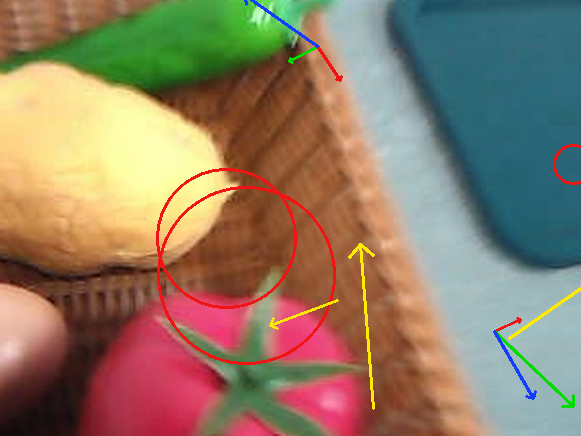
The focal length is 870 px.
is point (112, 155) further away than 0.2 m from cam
yes
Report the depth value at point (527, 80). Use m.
0.431 m
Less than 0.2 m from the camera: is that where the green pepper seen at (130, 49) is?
no
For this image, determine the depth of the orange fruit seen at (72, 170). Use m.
0.274 m
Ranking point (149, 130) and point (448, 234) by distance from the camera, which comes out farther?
point (448, 234)
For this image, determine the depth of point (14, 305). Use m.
0.265 m
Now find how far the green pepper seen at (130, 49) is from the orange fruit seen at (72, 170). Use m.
0.072 m
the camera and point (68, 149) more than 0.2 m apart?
yes
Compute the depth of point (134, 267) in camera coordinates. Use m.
0.304 m
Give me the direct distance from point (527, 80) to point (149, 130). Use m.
0.220 m
